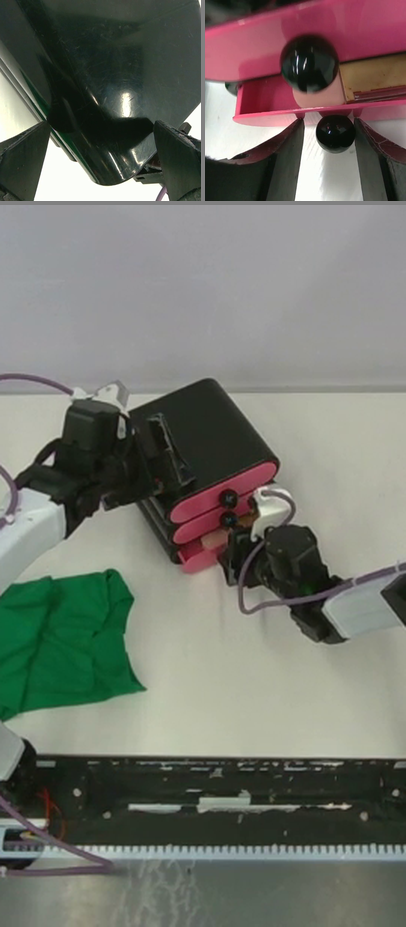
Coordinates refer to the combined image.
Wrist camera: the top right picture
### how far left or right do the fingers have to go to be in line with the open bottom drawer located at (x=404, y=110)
5.5 centimeters right

